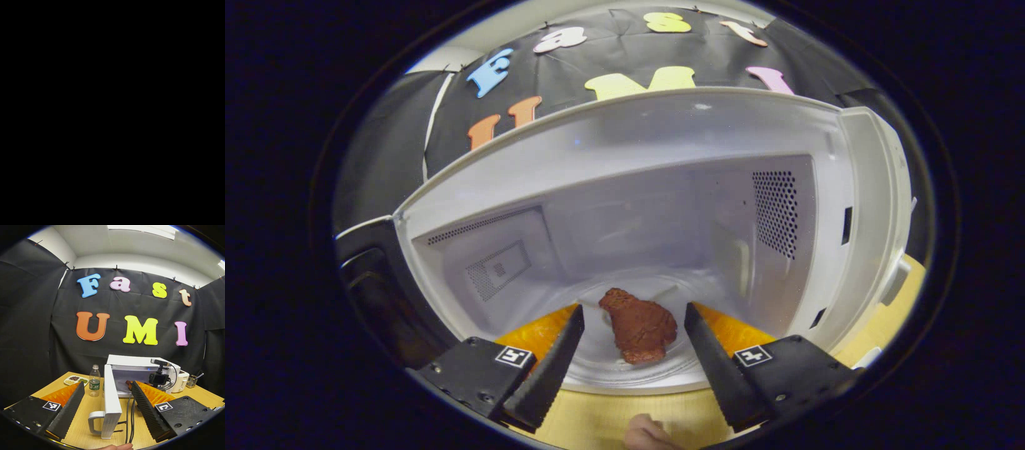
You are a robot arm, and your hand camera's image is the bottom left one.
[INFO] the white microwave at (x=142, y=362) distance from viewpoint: 50.8 cm
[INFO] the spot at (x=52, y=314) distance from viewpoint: 79.4 cm
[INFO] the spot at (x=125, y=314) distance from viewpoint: 90.2 cm
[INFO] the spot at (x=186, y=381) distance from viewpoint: 44.7 cm
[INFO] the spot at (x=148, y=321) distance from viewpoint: 89.7 cm
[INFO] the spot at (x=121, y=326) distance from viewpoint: 88.5 cm
